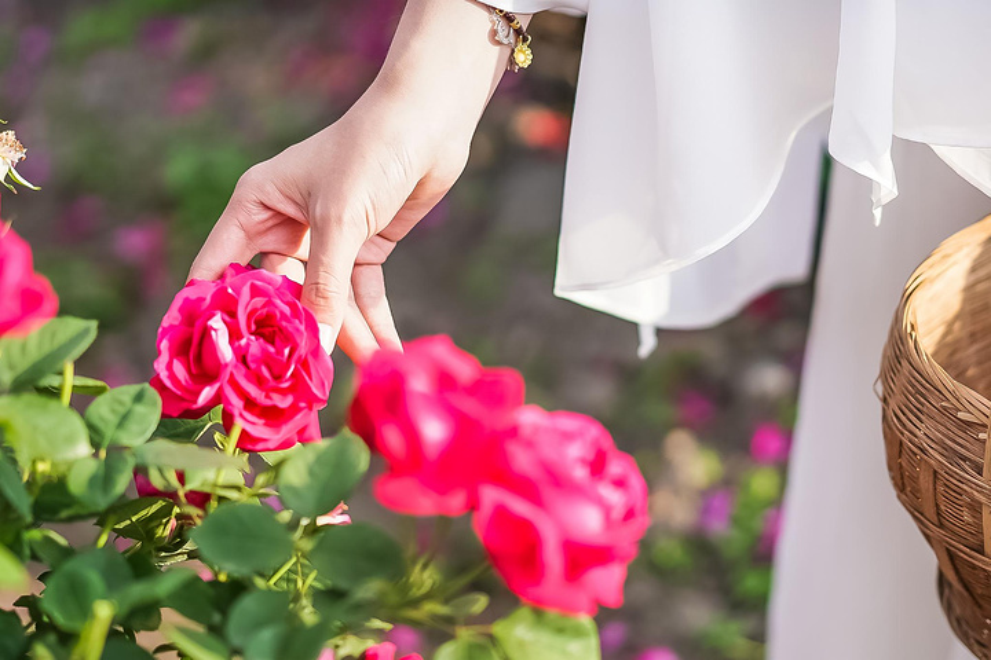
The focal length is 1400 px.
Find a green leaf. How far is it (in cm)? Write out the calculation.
Position in the image: (185, 457)
Endpoints: (135, 451), (247, 462)
Size in pixels = √((247 − 135)² + (462 − 451)²) = 113 px
True size ≈ 5.0 cm
Depth = focal length × true size / size in pixels = 1400 × 5.0 / 113 = 61.9 cm
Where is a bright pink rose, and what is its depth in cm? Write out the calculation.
Position in the image: (562, 513)
Endpoints: (551, 414), (573, 612)
Size in pixels = √((573 − 551)² + (612 − 414)²) = 199 px
True size ≈ 8.2 cm
Depth = focal length × true size / size in pixels = 1400 × 8.2 / 199 = 57.7 cm
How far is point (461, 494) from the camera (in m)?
0.582
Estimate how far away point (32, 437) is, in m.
0.597
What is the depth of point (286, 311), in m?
0.708
